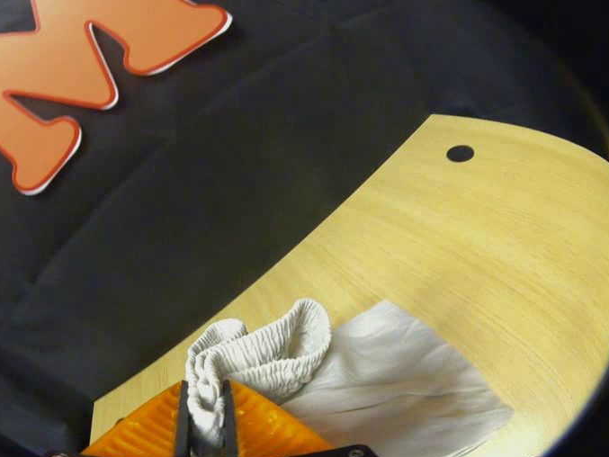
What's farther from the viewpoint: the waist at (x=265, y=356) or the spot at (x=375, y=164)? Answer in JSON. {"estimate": "spot at (x=375, y=164)"}
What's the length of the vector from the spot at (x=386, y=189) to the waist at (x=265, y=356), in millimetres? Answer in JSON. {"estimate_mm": 429}
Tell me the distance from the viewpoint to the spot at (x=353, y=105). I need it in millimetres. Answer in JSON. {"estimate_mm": 470}
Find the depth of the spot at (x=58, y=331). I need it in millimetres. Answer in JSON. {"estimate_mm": 356}
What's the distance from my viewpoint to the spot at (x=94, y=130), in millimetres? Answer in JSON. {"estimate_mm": 277}
